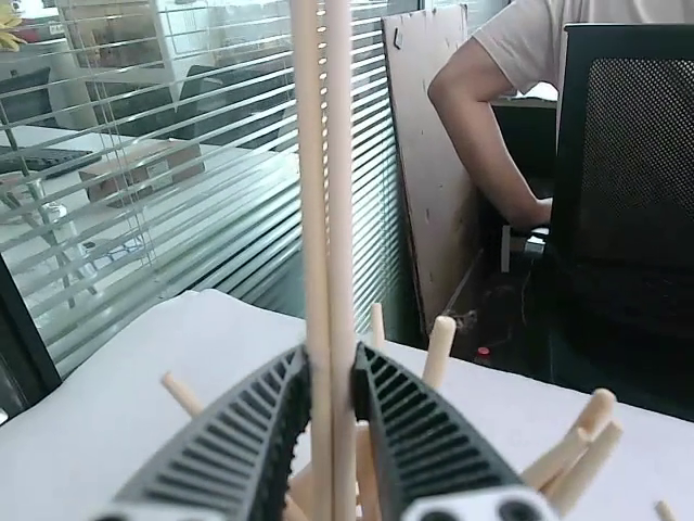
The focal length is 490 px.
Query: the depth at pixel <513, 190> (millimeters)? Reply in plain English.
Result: It's about 852 millimetres away.
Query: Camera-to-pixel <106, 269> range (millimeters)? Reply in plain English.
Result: Approximately 492 millimetres.
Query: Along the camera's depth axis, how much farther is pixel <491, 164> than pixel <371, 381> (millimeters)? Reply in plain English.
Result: Depth difference is 725 millimetres.
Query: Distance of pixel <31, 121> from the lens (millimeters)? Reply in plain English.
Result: Approximately 416 millimetres.
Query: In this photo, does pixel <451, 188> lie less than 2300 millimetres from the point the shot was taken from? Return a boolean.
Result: True
